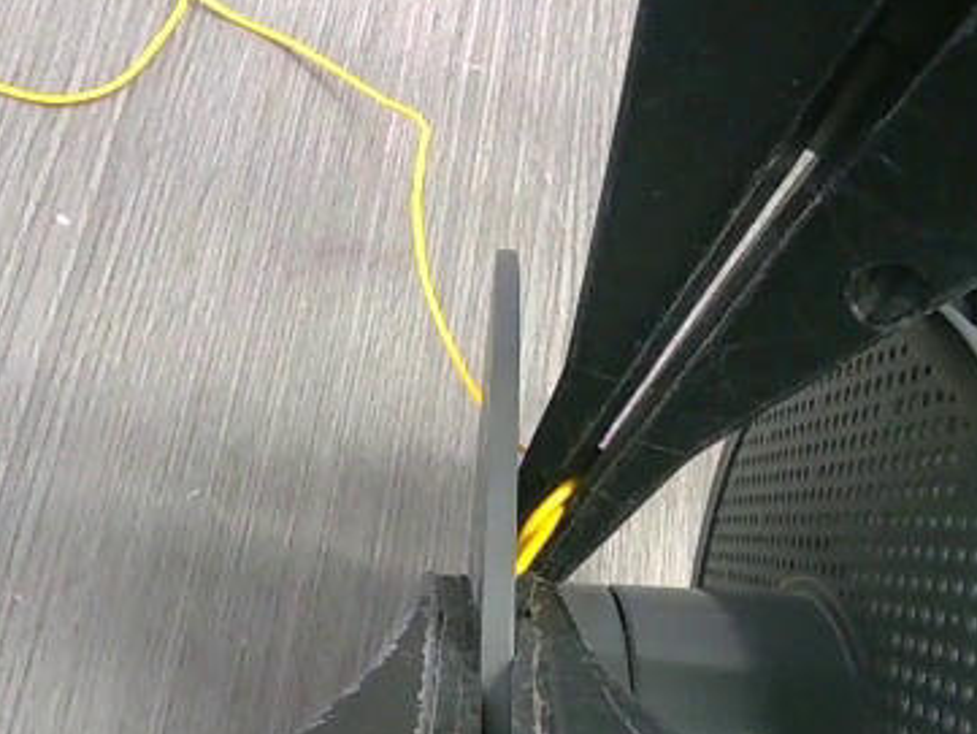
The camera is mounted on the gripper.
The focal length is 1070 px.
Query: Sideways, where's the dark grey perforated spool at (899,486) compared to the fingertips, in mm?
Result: 65 mm to the right.
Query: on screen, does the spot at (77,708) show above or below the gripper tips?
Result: Below.
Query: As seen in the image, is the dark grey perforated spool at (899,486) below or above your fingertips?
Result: Above.
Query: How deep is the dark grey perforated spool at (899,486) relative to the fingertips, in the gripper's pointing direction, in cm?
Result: Around 2.4 cm.
